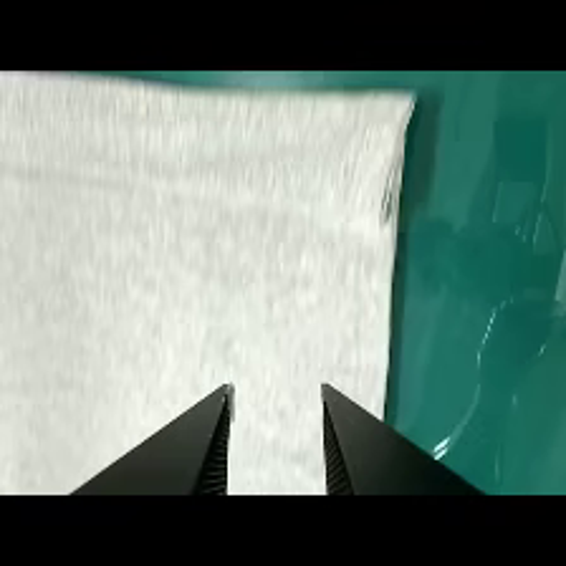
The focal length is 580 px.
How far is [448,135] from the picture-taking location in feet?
0.781

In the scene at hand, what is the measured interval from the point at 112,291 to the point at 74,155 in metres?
0.074

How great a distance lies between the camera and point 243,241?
0.923ft

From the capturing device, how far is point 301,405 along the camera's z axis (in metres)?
0.297

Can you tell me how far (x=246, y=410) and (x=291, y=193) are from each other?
117 mm

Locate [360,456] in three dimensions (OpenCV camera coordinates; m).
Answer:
(0.024, 0.030, 0.124)

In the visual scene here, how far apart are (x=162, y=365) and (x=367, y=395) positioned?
0.369 ft

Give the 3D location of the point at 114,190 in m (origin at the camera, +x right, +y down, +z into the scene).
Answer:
(-0.067, -0.064, 0.299)

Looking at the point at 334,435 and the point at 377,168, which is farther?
the point at 377,168

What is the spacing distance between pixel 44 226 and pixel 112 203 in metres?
0.047

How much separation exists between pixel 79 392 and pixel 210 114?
0.591 feet

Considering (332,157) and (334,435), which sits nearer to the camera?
(334,435)

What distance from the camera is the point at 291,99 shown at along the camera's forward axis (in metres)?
0.256

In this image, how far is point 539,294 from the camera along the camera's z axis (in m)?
0.242

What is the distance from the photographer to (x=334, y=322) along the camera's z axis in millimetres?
277

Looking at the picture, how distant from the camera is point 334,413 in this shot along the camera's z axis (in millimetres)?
148

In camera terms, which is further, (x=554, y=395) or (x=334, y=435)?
(x=554, y=395)

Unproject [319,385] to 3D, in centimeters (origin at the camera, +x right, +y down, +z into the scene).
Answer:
(3.7, 3.6, 28.9)

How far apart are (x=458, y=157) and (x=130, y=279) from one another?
17.2 centimetres

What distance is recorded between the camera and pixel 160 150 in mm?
284

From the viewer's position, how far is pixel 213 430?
135 millimetres
